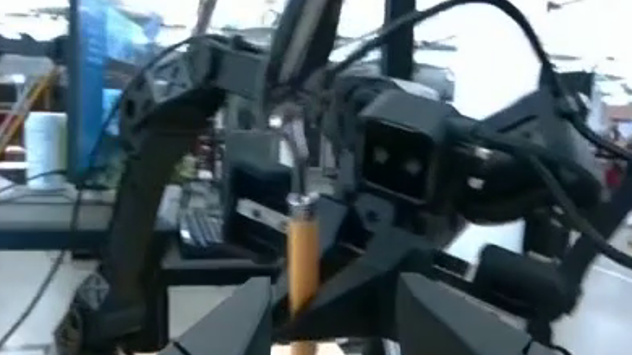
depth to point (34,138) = 1390 mm
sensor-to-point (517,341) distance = 75 mm
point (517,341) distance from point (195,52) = 440 mm
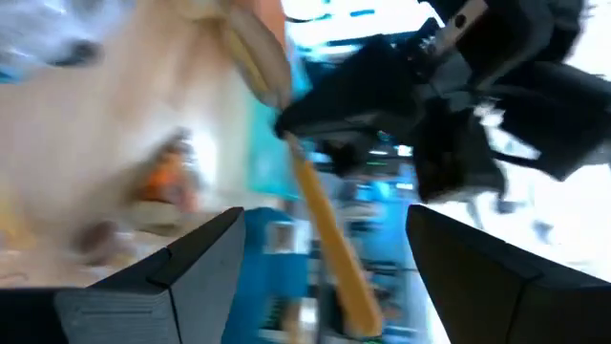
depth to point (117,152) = 252 mm
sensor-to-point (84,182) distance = 222 mm
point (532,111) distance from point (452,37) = 92 mm
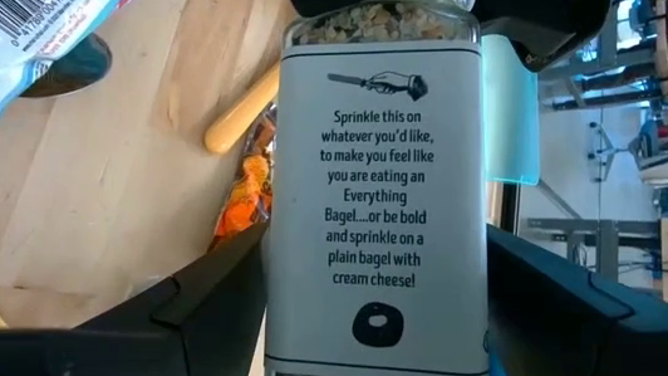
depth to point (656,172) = 3925 mm
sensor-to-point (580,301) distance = 64 mm
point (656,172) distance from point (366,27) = 4969 mm
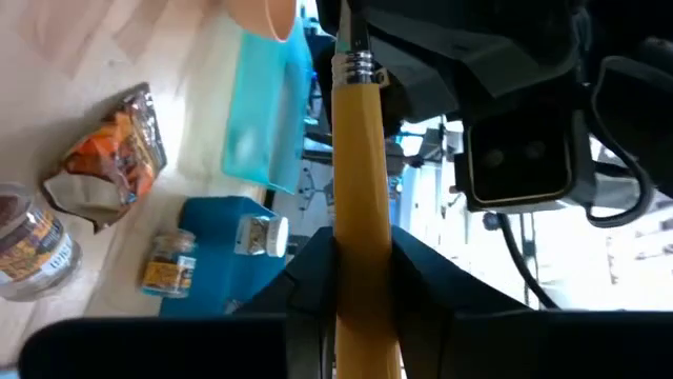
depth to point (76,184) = 205 mm
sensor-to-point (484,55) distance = 117 mm
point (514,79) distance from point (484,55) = 15 mm
